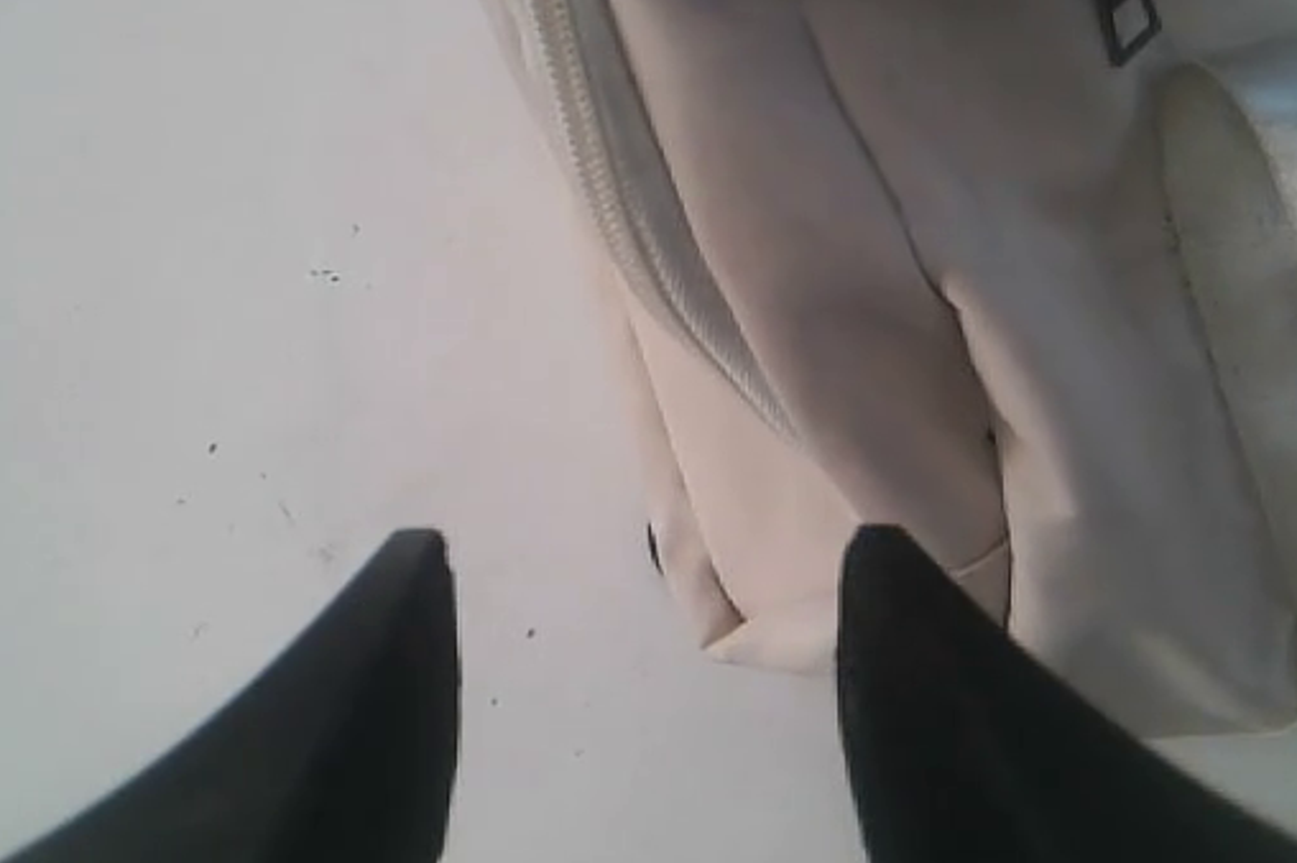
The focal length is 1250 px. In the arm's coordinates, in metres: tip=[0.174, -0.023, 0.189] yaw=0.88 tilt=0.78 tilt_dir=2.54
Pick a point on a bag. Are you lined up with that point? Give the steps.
Bag: pixel (1206, 409)
Where the gripper would land if lowered vertically: (709, 755)
Offset right in the image: about 0.087 m
Offset up in the image: about 0.047 m
Image right, in the arm's axes = (cos(yaw), sin(yaw)) = (cos(0.88), sin(0.88)) = (0.637, 0.771)
Image up, in the arm's axes = (-sin(yaw), cos(yaw)) = (-0.771, 0.637)
Move = offset right * image right + offset up * image up = 0.087 * (0.637, 0.771) + 0.047 * (-0.771, 0.637) = (0.019, 0.097) m
New position = tip + move = (0.174, -0.023) + (0.019, 0.097) = (0.193, 0.074) m
Length of the move = sqrt(0.019^2 + 0.097^2) = 0.099 m
Lined up (within 0.02 m)? 0.099 >= 0.02, so no
